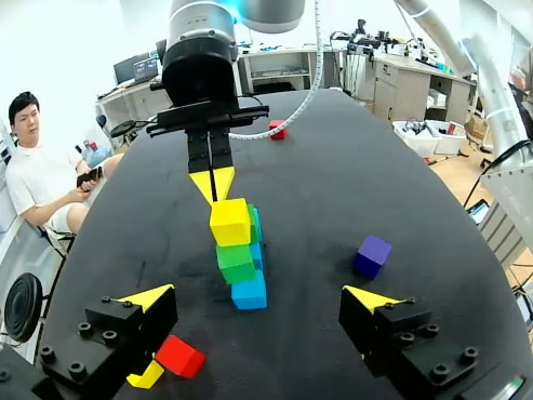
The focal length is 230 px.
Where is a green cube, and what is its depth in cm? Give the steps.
Position in the image: (236, 261)
Edge pixels: (218, 266), (252, 259)
Span in pixels = sqrt((252 - 218)^2 + (266 - 259)^2) = 35 px
Actual span ≈ 3.0 cm
Distance = focal length * actual span / span in pixels = 230 * 3.0 / 35 = 19.7 cm
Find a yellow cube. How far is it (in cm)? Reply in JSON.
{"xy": [230, 222], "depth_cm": 18.8}
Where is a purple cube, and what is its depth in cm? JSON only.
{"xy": [372, 254], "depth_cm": 21.2}
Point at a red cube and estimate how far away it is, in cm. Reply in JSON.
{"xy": [177, 357], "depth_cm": 16.1}
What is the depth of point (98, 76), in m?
2.010
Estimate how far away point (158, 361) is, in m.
0.172
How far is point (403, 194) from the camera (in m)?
0.306
